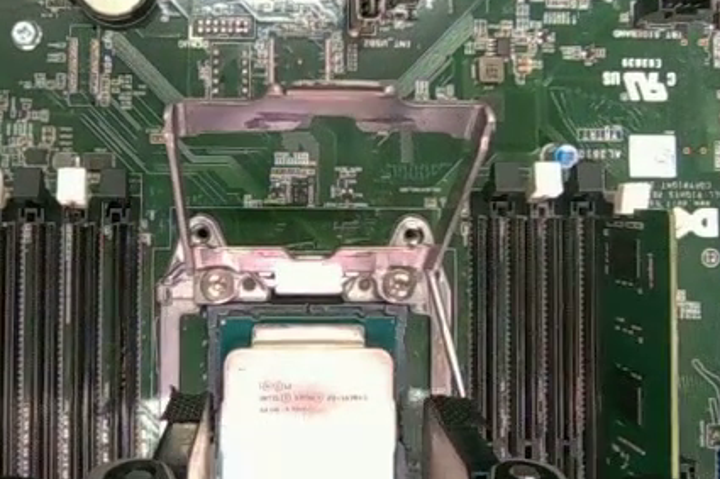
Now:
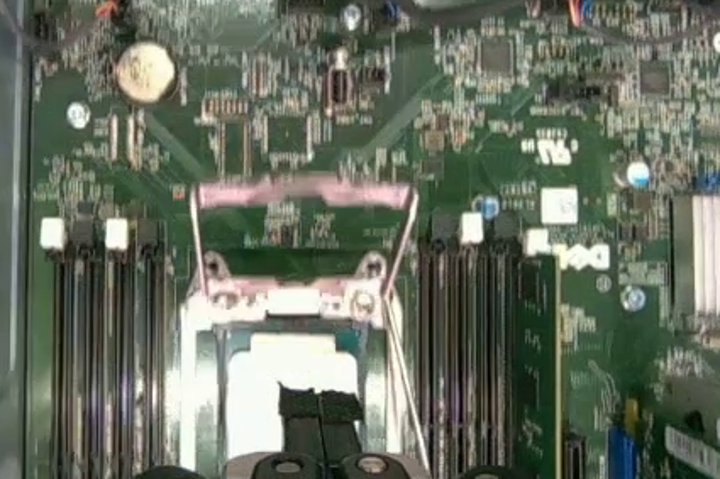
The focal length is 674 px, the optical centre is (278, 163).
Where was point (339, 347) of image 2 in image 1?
[369, 340]
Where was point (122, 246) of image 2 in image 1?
[80, 202]
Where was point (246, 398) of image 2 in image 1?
[246, 408]
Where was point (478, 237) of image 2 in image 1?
[556, 192]
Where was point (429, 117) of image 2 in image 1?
[484, 41]
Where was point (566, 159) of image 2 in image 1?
[661, 96]
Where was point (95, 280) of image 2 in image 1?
[47, 249]
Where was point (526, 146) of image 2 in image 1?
[609, 79]
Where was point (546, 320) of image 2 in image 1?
[653, 302]
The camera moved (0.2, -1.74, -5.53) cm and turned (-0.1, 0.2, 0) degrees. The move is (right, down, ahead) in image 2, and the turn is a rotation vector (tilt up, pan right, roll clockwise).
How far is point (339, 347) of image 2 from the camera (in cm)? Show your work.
Match in image 1: (369, 340)
Lens distortion: small
Without the rotation = (369, 340) rotated by (0.1, -0.2, 0) degrees = (367, 339)
Parallax in x = 367 - 339 = 28 px
Pixels from centre = 367 - 278 = 89 px
Depth = (focal length * move right - pixels from centre * move ahead) / parallax = (674 * 0.2 - 89 * (-5.53)) / 28 = (134.8 - (-492.17)) / 28 = 626.97 / 28 = 22.4 cm
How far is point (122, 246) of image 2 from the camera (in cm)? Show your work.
Match in image 1: (80, 202)
Lens distortion: small
Without the rotation = (80, 202) rotated by (0.1, -0.2, 0) degrees = (77, 201)
Parallax in x = 77 - 122 = -45 px
Pixels from centre = 77 - 278 = -201 px
Depth = (focal length * move right - pixels from centre * move ahead) / parallax = (674 * 0.2 - (-201) * (-5.53)) / (-45) = (134.8 - 1111.53) / (-45) = -976.73 / (-45) = 21.7 cm
